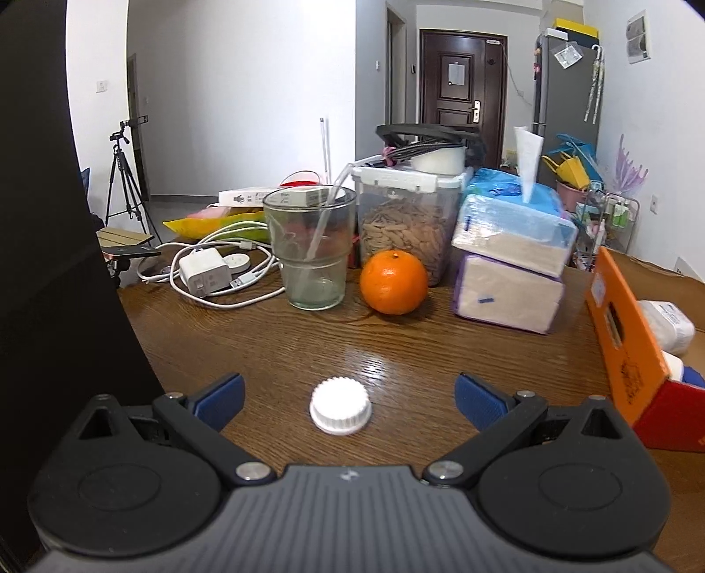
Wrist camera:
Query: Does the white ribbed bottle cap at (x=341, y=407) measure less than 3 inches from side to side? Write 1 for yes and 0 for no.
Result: 1
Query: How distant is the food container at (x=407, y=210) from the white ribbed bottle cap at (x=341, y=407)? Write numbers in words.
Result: eight inches
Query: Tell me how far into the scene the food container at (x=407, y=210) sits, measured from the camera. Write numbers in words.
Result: thirteen inches
